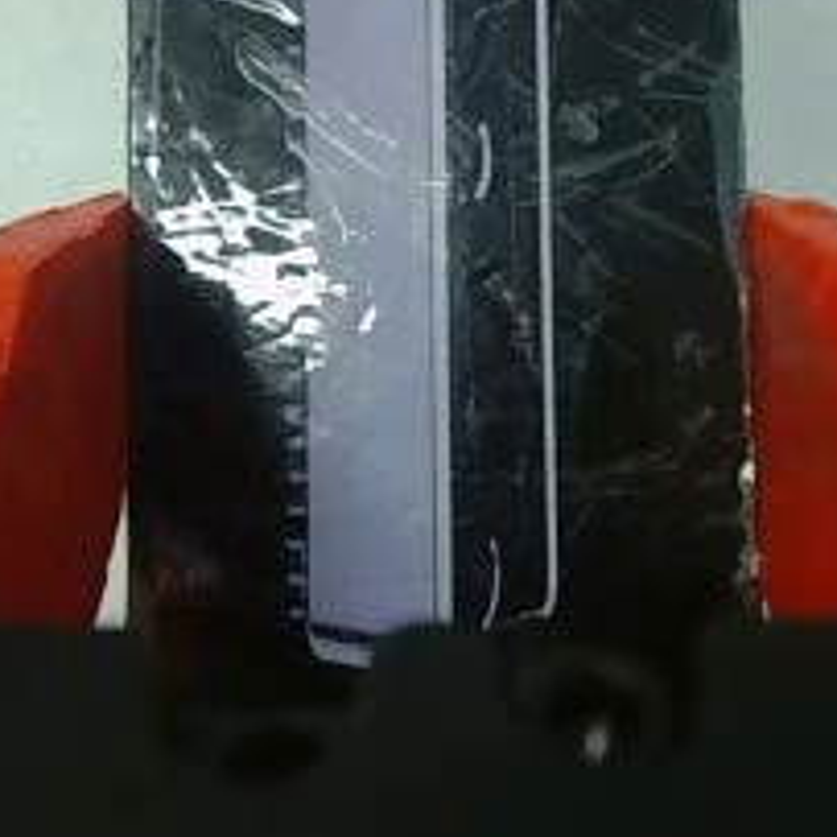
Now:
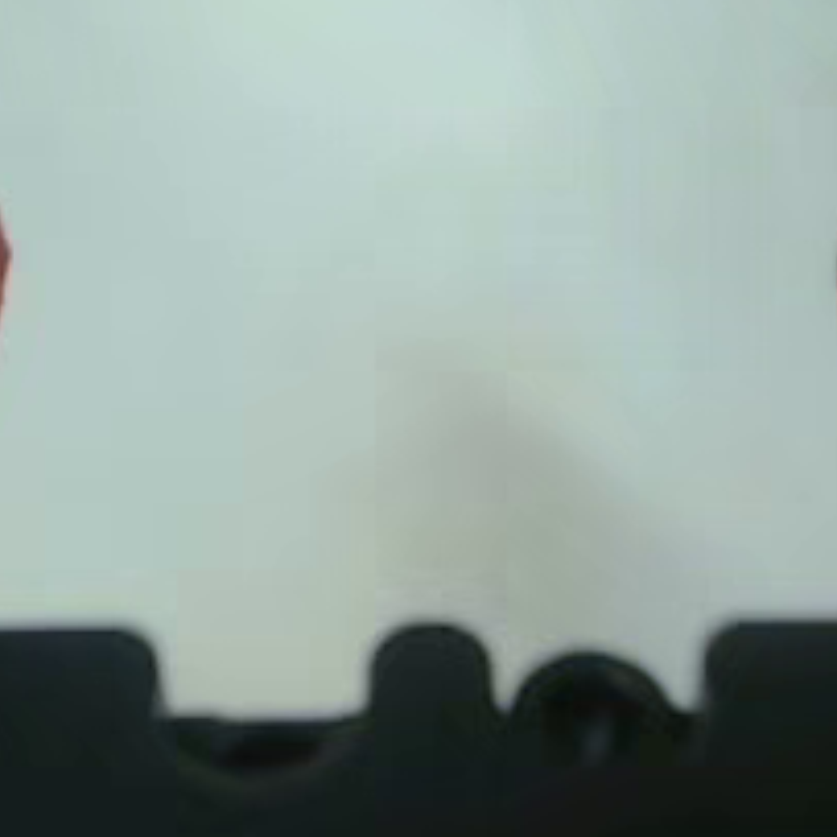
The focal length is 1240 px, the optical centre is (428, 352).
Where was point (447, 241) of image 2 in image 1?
out of view
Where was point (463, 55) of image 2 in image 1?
out of view
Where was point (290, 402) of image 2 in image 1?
out of view
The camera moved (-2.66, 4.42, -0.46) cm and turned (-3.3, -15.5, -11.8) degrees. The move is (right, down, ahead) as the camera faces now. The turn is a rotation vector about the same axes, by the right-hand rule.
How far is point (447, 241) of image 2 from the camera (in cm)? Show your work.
Match in image 1: out of view, so can't triangulate
Depth by eye: about 17.6 cm
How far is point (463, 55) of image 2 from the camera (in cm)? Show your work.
Match in image 1: out of view, so can't triangulate
Depth by eye: about 18.3 cm
